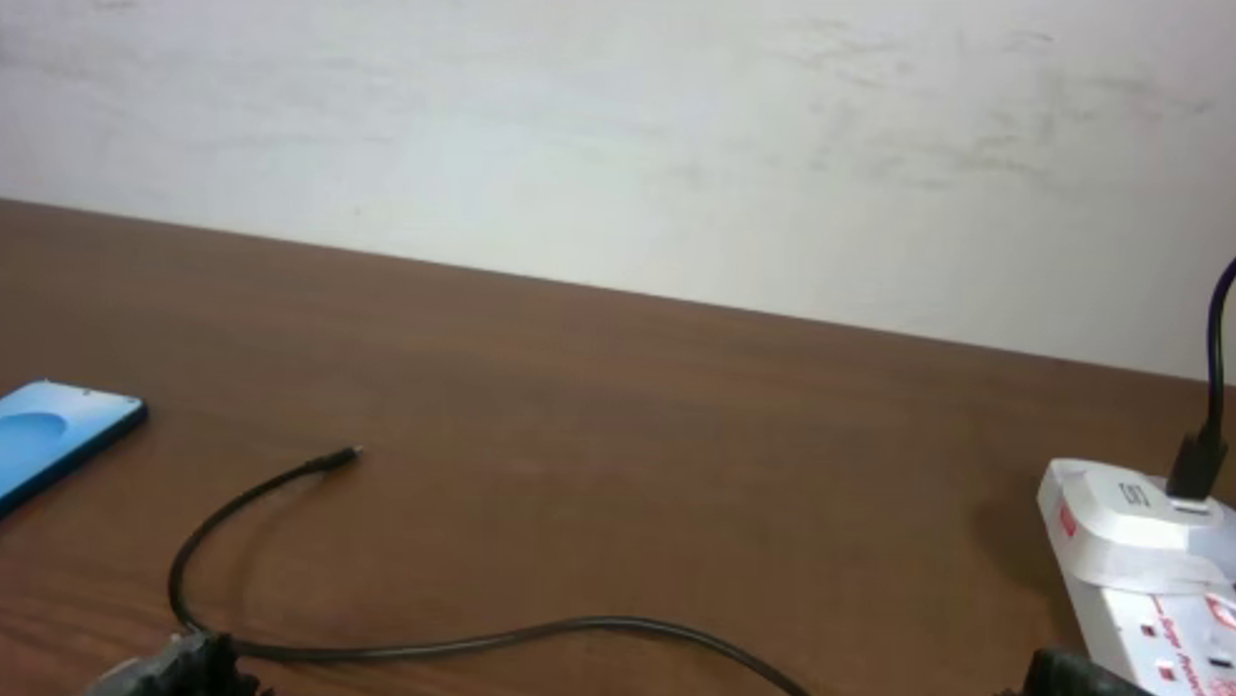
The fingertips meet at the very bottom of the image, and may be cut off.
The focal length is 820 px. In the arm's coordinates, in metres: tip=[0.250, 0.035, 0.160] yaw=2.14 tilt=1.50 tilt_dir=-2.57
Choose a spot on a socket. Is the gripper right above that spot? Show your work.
Socket: pixel (1184, 612)
Spot straight below the gripper: below the picture
Offset right in the picture ≈ 0.229 m
Offset up in the picture ≈ 0.176 m
Picture right, in the arm's axes = (cos(yaw), sin(yaw)) = (cos(2.14), sin(2.14)) = (-0.539, 0.842)
Picture up, in the arm's axes = (-sin(yaw), cos(yaw)) = (-0.842, -0.539)
Move = offset right * picture right + offset up * picture up = 0.229 * (-0.539, 0.842) + 0.176 * (-0.842, -0.539) = (-0.272, 0.098) m
Goal = tip + move = (0.250, 0.035) + (-0.272, 0.098) = (-0.022, 0.133) m
Length of the move = sqrt((-0.272)^2 + 0.098^2) = 0.289 m
Lined up (within 0.02 m)? 0.289 >= 0.02, so no
